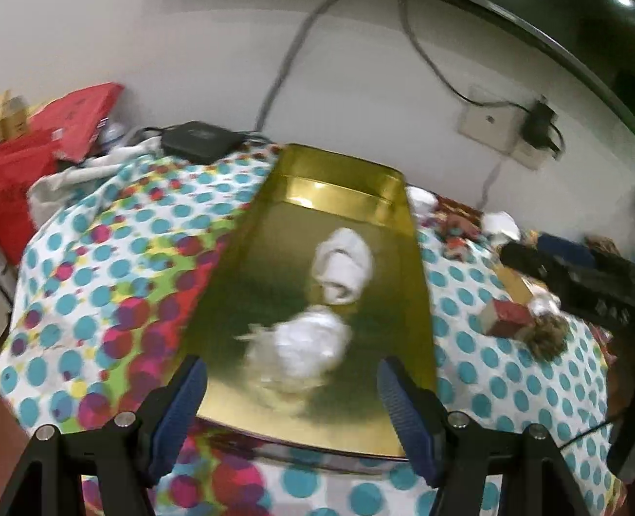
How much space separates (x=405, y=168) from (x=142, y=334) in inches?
17.24

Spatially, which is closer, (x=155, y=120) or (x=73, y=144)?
(x=73, y=144)

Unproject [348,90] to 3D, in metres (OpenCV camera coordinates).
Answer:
(0.050, -0.250, 0.396)

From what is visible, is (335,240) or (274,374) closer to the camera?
(274,374)

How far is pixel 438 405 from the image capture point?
3.03 inches

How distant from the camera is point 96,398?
146 mm

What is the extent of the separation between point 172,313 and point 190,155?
0.260 metres

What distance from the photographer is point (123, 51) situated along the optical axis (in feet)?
1.181

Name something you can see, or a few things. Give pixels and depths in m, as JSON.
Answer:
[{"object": "black box", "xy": [204, 138], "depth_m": 0.402}, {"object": "gold metal tray", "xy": [335, 190], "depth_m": 0.386}, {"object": "rolled white cloth", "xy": [345, 265], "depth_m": 0.240}, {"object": "small red box", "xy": [506, 319], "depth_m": 0.250}, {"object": "dotted cloth", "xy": [112, 282], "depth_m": 0.219}]

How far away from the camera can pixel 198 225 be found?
29.5 cm

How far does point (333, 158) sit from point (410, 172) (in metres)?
0.169

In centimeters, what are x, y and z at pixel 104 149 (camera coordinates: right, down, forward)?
(-37.3, -20.4, 40.9)

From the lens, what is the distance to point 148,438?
5.7 centimetres

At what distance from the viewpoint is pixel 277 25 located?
0.338 metres

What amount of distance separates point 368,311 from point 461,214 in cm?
28.8

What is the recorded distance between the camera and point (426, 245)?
355mm

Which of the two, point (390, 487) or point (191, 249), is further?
point (191, 249)

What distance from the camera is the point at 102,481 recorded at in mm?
39
